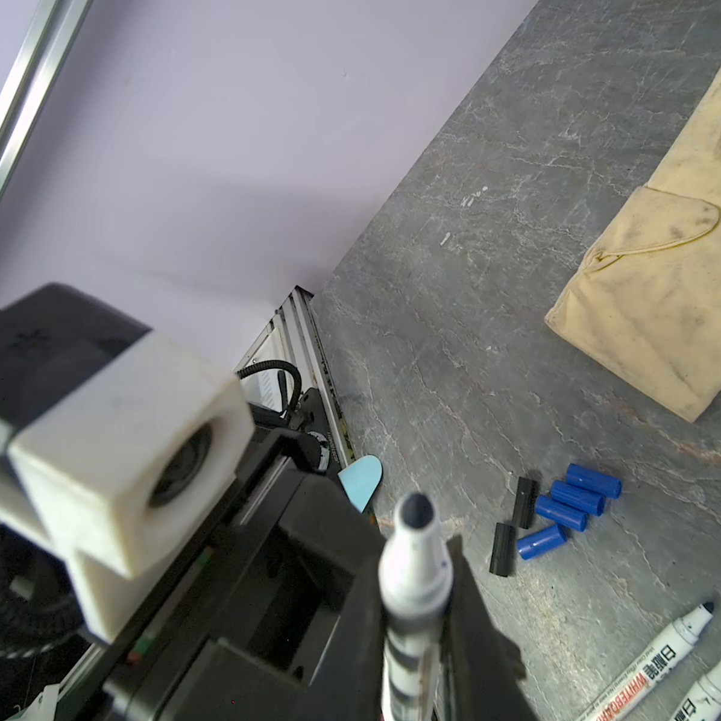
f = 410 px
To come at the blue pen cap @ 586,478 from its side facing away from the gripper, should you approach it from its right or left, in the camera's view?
Right

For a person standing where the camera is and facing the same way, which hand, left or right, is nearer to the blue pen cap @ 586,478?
Right

